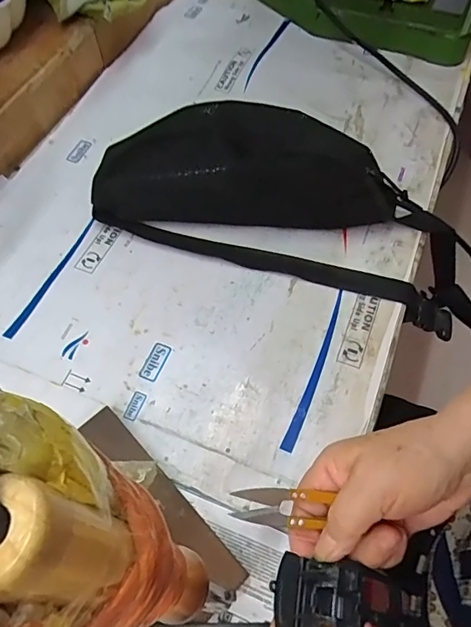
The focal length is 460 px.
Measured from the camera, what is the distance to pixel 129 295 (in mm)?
419

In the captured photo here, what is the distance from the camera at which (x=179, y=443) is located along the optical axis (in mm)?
352

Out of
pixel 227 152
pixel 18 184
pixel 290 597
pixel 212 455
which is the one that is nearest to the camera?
pixel 290 597

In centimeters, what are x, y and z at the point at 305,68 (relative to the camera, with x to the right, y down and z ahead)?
(8.8, -30.8, 57.9)

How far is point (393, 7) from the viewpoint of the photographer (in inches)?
23.09

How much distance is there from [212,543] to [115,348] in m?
0.172

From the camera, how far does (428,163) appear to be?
1.614ft

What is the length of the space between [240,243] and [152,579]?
14.06 inches

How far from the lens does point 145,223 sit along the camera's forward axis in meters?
0.455

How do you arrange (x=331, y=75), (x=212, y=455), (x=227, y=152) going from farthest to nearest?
(x=331, y=75) → (x=227, y=152) → (x=212, y=455)

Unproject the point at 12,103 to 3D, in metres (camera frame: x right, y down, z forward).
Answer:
(-0.231, -0.217, 0.478)

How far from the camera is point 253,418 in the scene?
36.0cm

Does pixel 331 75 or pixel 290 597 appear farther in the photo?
pixel 331 75

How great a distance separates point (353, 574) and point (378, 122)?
17.65 inches

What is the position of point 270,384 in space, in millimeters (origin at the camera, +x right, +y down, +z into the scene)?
(28, 57, 373)

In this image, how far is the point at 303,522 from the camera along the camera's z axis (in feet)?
0.936

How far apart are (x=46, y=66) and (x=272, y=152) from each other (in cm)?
28.8

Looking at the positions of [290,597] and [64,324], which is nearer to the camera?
[290,597]

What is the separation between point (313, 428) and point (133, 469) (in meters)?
0.213

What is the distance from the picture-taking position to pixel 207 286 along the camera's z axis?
420mm

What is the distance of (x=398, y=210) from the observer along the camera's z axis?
445mm

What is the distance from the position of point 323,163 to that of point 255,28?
0.346m
